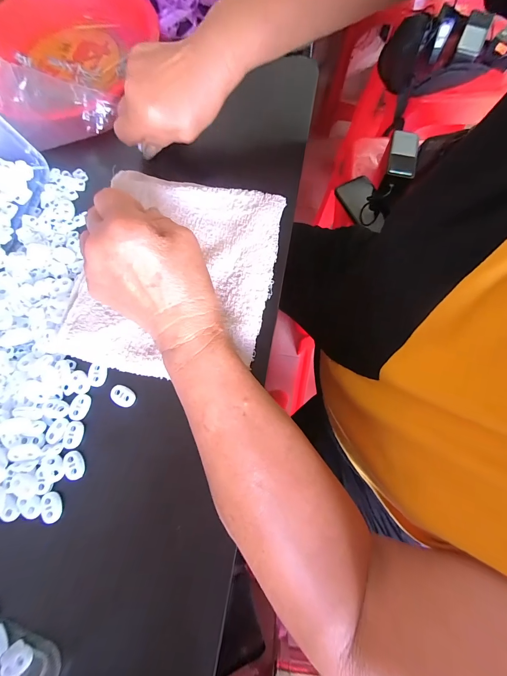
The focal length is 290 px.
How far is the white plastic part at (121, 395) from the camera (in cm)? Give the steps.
Endpoints: (110, 396), (136, 396)
True size ≈ 2.3 cm
Size in the image = 136 - 110 = 26 px
Depth = focal length × true size / size in the image = 290 × 2.3 / 26 = 25.7 cm
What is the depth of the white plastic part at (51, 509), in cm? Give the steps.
Endpoints: (51, 491), (51, 524)
True size ≈ 2.7 cm
Size in the image = 524 - 491 = 33 px
Depth = focal length × true size / size in the image = 290 × 2.7 / 33 = 23.7 cm
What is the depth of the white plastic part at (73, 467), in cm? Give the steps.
Endpoints: (74, 450), (74, 481)
True size ≈ 2.6 cm
Size in the image = 481 - 450 = 31 px
Depth = focal length × true size / size in the image = 290 × 2.6 / 31 = 24.3 cm
